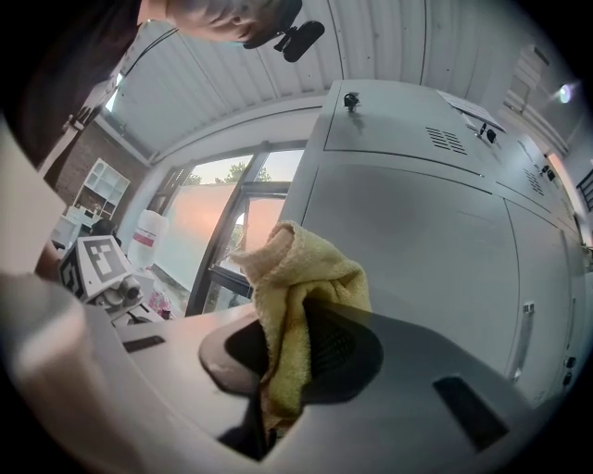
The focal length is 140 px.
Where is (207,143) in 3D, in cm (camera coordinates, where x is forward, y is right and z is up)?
(170.9, -136.4, 135.9)

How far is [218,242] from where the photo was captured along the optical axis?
3.647 ft

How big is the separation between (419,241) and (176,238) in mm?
2161

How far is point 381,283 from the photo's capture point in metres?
0.108

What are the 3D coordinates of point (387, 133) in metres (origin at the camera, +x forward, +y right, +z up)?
(0.172, 0.146, 0.158)

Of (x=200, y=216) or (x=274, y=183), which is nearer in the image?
(x=274, y=183)

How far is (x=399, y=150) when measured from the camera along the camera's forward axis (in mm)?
154

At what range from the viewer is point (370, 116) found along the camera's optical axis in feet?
0.657

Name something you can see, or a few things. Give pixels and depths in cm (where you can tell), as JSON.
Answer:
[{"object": "cloth", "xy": [299, 287]}, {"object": "locker door", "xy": [426, 249], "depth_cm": 10.5}]

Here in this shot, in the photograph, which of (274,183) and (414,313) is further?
(274,183)

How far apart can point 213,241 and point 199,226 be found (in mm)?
519

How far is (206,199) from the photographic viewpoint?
5.085ft

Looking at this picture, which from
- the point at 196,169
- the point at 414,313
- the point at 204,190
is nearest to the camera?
the point at 414,313

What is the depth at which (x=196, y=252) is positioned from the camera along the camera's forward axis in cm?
127.3

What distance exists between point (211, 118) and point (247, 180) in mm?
1368

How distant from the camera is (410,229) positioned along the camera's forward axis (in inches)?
4.58

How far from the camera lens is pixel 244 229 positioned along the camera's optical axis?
1293 millimetres

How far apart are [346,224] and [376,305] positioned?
80 mm
